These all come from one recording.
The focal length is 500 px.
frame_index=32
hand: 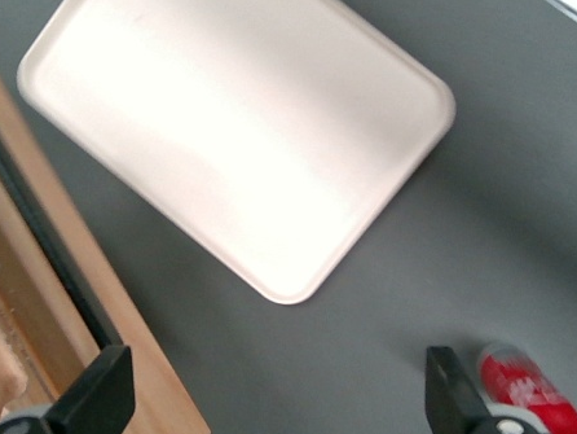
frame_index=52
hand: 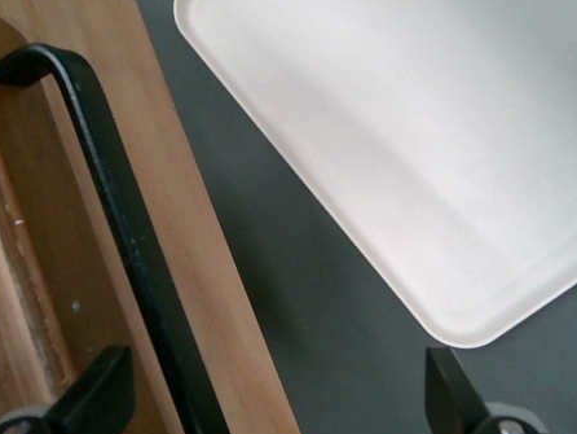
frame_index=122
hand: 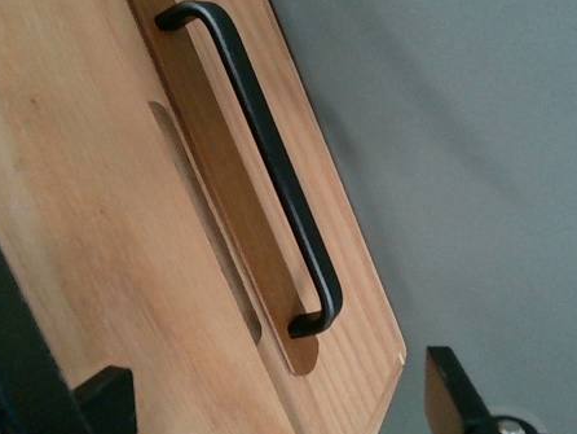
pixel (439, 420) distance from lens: 12 centimetres
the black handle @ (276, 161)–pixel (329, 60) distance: 14 centimetres
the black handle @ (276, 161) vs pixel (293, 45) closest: The black handle @ (276, 161)
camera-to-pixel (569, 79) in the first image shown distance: 47 centimetres
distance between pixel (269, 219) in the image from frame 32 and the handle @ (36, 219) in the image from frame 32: 28 centimetres
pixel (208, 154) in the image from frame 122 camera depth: 24 centimetres
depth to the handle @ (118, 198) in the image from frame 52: 15 centimetres
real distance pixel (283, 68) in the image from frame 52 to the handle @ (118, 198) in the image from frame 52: 29 centimetres
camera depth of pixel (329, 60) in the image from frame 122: 34 centimetres
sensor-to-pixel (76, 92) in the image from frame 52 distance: 15 centimetres
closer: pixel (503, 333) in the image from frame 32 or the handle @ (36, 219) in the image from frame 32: The handle @ (36, 219) in the image from frame 32
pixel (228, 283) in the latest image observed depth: 23 centimetres
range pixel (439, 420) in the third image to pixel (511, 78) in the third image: 24 centimetres
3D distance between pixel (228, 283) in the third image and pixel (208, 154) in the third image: 6 centimetres
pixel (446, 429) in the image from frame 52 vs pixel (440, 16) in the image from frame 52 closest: Pixel (446, 429) in the image from frame 52
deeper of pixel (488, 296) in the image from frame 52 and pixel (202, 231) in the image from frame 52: Pixel (488, 296) in the image from frame 52
